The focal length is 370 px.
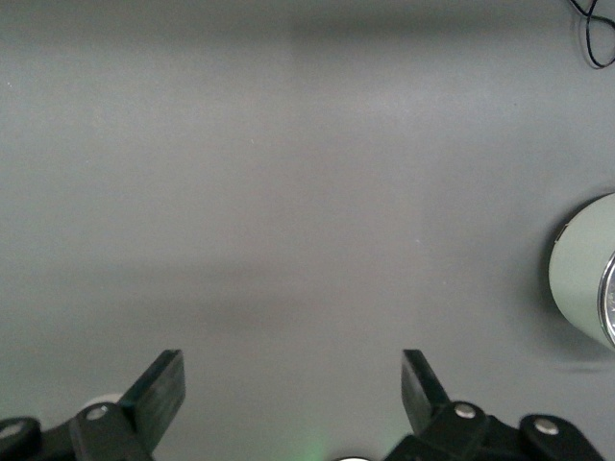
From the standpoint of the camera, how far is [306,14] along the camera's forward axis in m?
0.544

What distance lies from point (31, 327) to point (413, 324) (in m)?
0.687

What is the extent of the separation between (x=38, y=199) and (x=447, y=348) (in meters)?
0.741

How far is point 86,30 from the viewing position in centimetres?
56.2

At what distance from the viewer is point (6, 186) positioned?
0.619 meters

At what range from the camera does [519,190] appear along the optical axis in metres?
0.581

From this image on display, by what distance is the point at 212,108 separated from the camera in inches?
22.74

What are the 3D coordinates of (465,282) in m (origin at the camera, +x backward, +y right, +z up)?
(-0.616, 0.258, -0.085)

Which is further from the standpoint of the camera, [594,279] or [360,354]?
[360,354]

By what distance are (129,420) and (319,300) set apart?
531 millimetres

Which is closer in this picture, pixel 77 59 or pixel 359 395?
pixel 77 59

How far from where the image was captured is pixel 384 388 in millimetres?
664

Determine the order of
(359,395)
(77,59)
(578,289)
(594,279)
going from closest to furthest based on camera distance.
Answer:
(594,279) → (578,289) → (77,59) → (359,395)

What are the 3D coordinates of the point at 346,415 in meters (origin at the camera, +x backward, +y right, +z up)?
(-0.679, 0.067, -0.337)

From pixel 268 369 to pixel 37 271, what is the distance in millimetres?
442

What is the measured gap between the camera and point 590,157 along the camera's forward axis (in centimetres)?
56.5

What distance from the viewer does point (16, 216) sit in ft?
2.065

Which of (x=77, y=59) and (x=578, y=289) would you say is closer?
(x=578, y=289)

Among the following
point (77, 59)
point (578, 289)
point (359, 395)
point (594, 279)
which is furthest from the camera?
point (359, 395)

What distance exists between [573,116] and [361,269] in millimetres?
396

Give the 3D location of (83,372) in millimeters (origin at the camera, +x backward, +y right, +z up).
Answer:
(-686, -423, -261)

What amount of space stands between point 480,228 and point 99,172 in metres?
0.628

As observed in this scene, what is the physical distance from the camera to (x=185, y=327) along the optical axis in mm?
657
